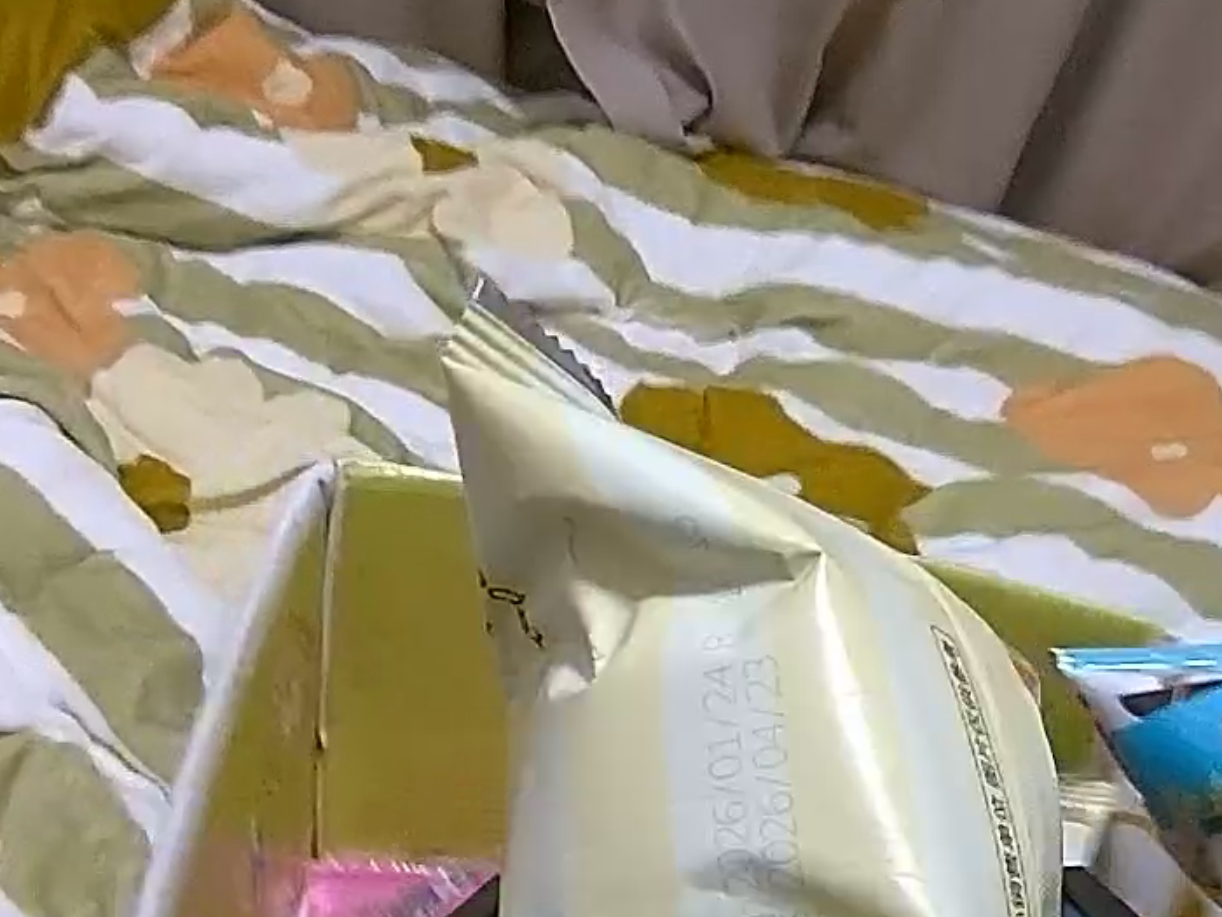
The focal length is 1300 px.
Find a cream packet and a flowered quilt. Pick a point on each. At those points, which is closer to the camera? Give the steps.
Cream packet: at (765, 790), depth: about 11.5 cm
Flowered quilt: at (748, 301), depth: about 106.4 cm
Depths: 11.5 < 106.4
Answer: cream packet
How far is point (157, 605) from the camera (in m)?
0.60
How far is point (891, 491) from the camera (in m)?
0.91
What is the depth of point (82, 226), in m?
0.87
